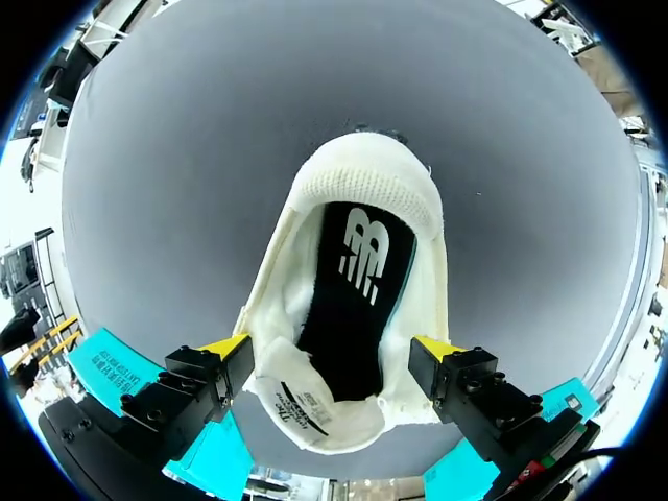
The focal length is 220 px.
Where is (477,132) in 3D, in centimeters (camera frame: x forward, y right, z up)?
(13.9, 12.7, 10.9)

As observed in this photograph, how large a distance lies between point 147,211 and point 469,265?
341mm

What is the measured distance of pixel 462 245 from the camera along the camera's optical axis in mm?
167

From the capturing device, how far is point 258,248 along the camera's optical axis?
0.183m

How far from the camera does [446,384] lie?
0.064 metres

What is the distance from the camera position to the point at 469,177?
0.498ft

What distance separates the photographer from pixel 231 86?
0.145 metres

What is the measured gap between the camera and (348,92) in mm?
143

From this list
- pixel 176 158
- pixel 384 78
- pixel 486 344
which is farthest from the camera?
pixel 486 344

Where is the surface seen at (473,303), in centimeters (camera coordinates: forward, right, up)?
(18.0, 13.7, -4.6)

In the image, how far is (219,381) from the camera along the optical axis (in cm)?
6.7

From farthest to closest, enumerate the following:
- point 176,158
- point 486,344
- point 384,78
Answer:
point 486,344
point 176,158
point 384,78

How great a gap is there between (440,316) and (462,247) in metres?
0.099

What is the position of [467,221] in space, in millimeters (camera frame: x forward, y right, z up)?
(162, 115, 29)

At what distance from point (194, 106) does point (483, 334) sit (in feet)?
1.267

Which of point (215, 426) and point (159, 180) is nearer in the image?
point (159, 180)

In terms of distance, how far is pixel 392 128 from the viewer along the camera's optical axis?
148 mm

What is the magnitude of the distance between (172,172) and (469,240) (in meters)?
0.291

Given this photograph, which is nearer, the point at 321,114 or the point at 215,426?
the point at 321,114

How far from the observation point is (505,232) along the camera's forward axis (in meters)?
0.159

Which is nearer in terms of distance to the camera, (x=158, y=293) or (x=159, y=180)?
(x=159, y=180)

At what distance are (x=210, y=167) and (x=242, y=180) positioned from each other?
0.126 ft

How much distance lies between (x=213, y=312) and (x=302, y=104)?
21.8 centimetres
